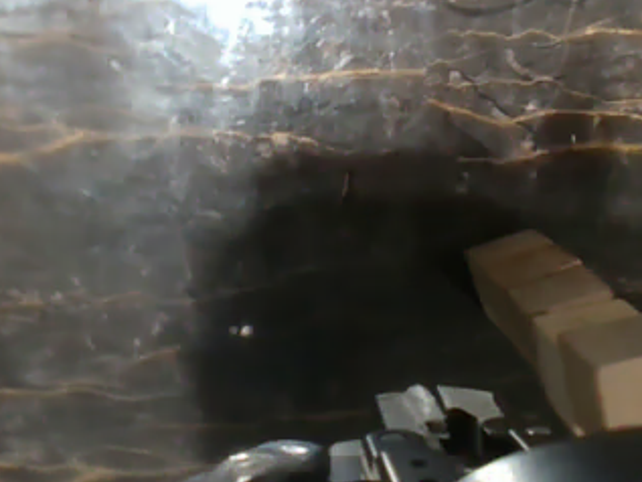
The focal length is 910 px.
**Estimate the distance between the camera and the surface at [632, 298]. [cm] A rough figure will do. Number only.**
40

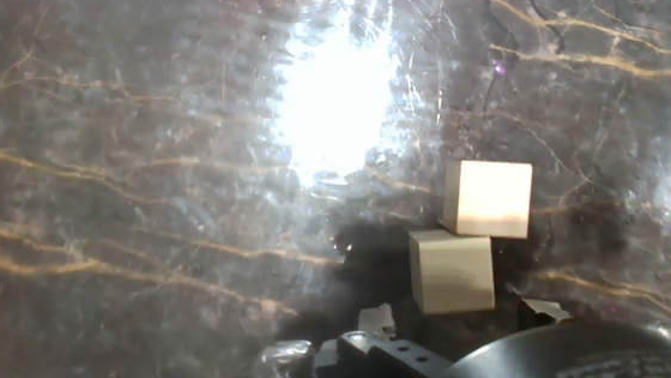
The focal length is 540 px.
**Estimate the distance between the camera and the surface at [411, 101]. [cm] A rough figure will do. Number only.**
25

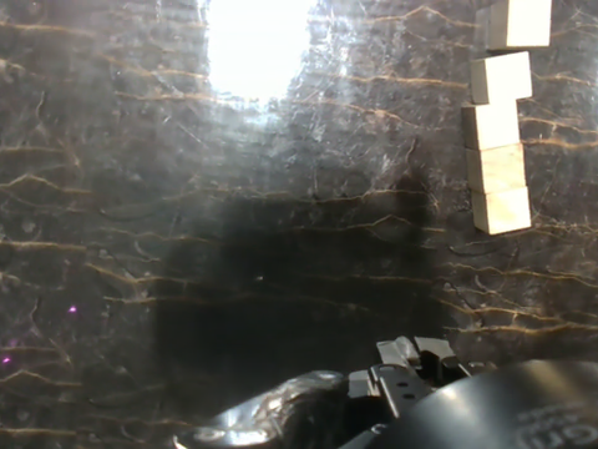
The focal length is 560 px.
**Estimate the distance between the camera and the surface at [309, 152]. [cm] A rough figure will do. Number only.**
41

